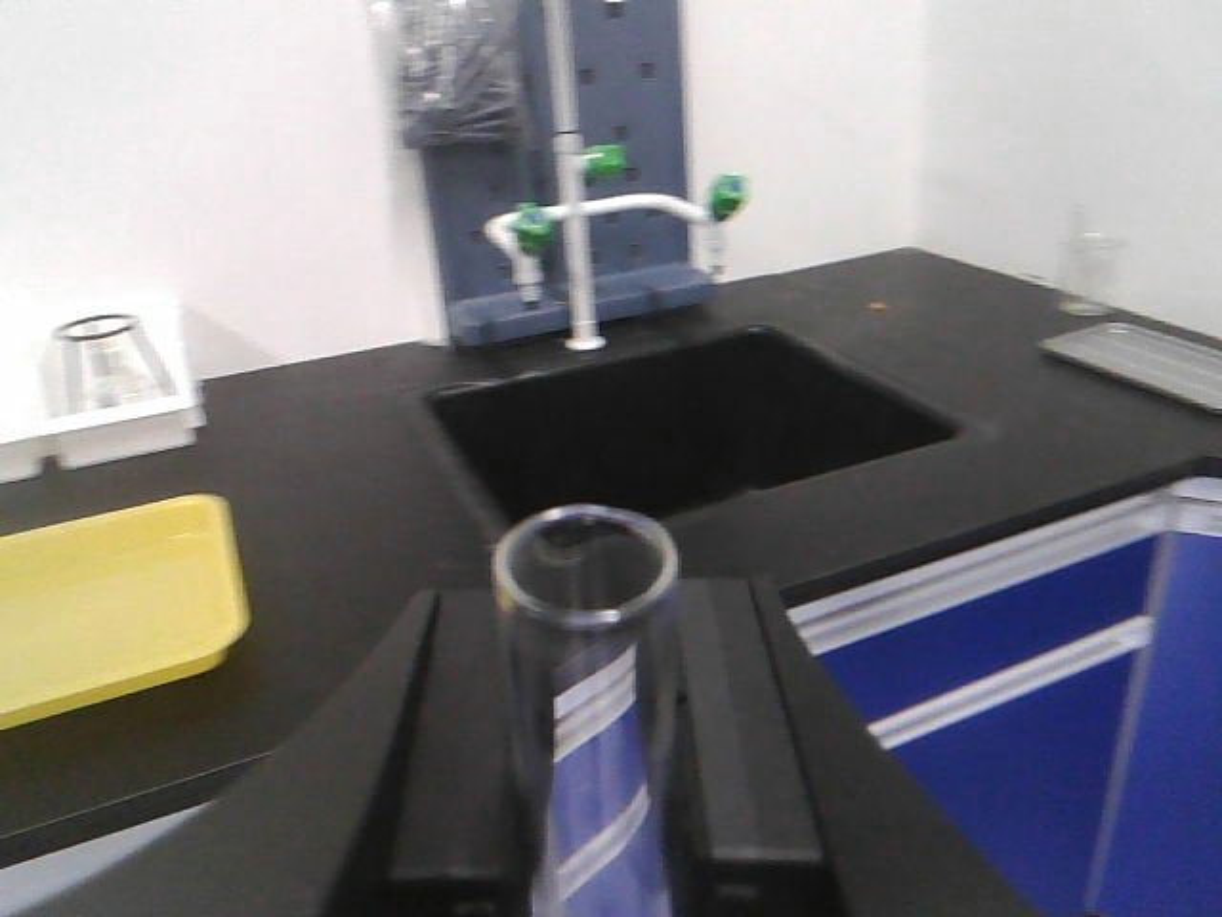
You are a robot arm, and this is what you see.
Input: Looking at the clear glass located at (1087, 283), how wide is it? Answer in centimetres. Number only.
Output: 7.2
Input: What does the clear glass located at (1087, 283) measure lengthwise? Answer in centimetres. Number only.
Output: 11.2
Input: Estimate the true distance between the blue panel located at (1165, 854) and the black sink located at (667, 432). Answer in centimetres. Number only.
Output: 81.1
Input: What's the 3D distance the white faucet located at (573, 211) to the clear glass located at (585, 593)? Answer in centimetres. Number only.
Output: 112.7
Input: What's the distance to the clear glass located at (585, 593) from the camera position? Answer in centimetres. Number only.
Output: 10.0
